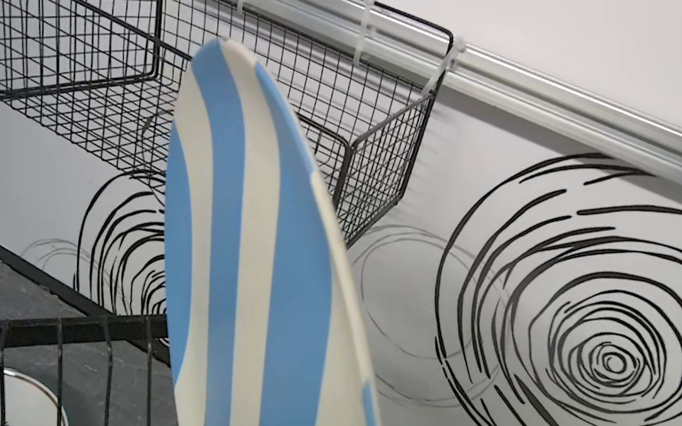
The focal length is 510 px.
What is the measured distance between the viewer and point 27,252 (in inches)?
29.56

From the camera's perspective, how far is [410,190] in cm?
47.0

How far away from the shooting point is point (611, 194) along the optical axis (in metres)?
0.39

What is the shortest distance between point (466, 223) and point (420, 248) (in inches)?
2.06

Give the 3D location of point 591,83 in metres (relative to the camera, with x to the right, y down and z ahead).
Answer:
(0.183, -0.086, 0.368)

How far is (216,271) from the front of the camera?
184 mm

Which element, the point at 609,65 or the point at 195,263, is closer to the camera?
the point at 195,263

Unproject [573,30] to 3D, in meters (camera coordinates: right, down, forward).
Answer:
(0.167, -0.120, 0.365)

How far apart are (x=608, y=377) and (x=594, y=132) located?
21.4 centimetres

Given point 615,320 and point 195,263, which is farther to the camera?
point 615,320

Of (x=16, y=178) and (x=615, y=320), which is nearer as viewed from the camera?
(x=615, y=320)

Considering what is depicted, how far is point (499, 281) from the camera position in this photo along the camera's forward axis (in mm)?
453

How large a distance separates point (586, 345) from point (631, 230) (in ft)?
0.35

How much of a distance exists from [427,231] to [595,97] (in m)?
0.18

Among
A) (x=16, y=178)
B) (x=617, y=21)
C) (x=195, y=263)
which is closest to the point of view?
(x=195, y=263)

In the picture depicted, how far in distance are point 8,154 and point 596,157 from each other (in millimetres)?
712

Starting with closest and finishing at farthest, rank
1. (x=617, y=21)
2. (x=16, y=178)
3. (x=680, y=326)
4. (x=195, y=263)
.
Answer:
(x=195, y=263)
(x=617, y=21)
(x=680, y=326)
(x=16, y=178)

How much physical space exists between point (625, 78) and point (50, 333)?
40.3 cm

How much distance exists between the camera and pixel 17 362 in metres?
0.58

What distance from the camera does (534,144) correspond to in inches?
15.97

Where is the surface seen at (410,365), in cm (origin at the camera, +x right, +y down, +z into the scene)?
(7.5, 15.2, 52.2)

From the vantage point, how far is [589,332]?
0.43 m

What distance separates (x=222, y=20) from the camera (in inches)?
18.42
